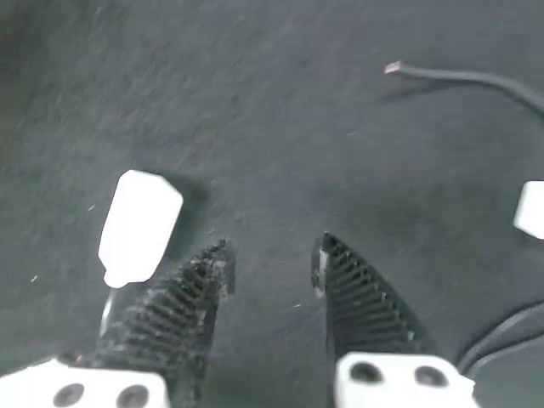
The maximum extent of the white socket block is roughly 67 mm.
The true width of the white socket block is 34 mm.
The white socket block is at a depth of 203 mm.
